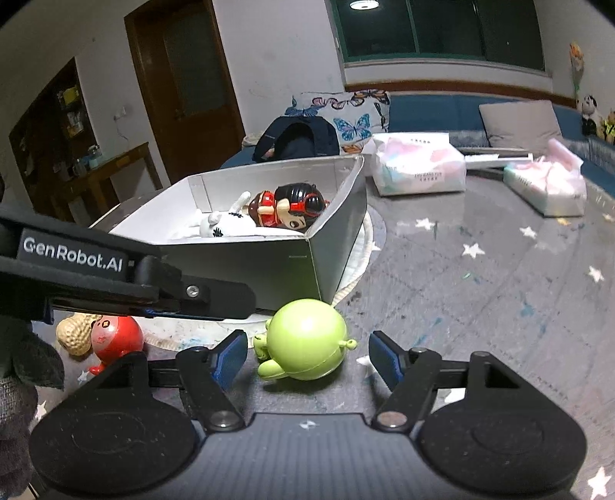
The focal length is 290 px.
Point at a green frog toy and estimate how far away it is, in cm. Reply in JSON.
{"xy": [306, 340], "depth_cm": 13.7}
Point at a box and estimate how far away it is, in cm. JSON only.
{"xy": [285, 269], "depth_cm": 20.3}
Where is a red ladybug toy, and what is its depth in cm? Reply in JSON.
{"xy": [116, 335], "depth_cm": 18.7}
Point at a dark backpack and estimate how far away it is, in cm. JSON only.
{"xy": [291, 137], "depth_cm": 130.2}
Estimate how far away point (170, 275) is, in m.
0.099
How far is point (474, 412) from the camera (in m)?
0.050
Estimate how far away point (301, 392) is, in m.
0.173
